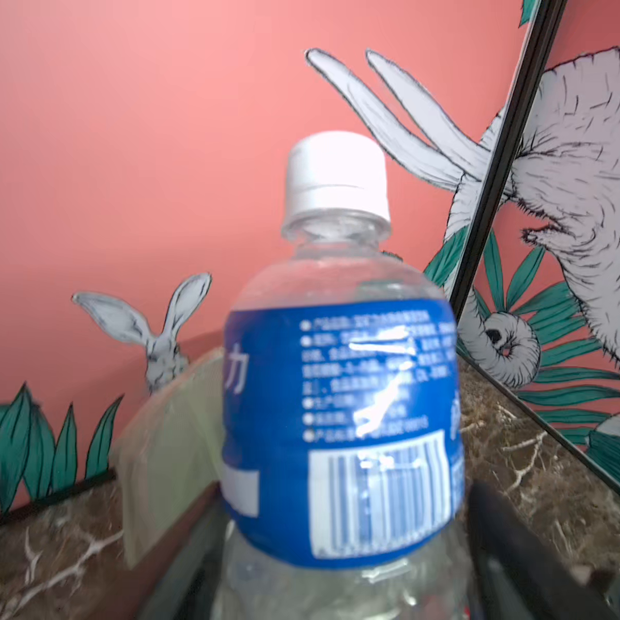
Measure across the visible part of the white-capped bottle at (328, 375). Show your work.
Actual size ≈ 5.5 cm
Edges: (223, 375), (456, 375)
Size in pixels = 456 - 223 = 233 px
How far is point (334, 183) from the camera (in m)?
0.093
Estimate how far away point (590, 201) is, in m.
0.607
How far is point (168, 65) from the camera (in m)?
0.381
